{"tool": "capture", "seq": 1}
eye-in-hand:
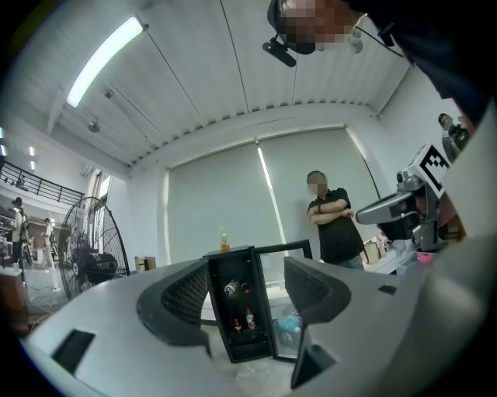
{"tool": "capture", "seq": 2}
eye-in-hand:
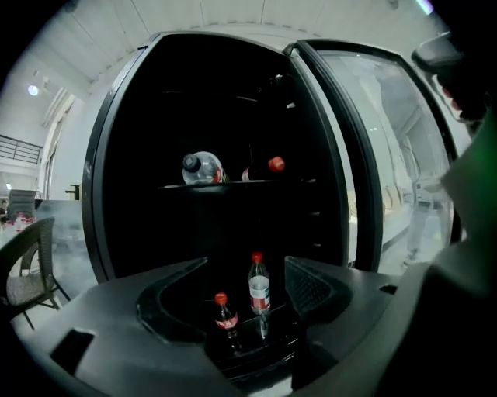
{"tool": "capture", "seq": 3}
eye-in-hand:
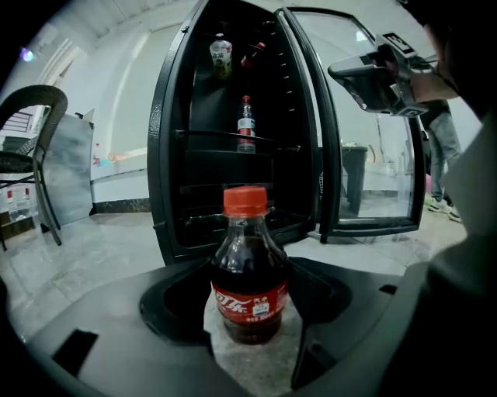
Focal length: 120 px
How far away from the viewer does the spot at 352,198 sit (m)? approximately 0.34m
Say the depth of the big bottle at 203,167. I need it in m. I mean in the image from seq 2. approximately 0.23m
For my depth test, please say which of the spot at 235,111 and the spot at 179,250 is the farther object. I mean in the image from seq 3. the spot at 235,111
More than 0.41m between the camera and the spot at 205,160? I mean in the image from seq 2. no
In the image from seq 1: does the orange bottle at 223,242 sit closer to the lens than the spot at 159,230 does yes
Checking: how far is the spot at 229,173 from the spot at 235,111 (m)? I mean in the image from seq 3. approximately 0.34m
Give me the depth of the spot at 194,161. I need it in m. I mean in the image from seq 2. approximately 0.19m
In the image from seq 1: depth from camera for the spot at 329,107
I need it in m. approximately 1.48m
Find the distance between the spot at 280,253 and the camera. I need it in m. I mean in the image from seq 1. approximately 0.72m
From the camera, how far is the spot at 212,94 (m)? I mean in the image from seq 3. approximately 0.42m
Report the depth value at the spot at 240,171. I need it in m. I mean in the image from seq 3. approximately 0.38m
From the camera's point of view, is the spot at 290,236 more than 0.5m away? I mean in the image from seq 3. no
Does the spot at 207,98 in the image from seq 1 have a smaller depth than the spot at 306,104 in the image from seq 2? no
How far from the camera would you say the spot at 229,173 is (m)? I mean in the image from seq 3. approximately 0.37m
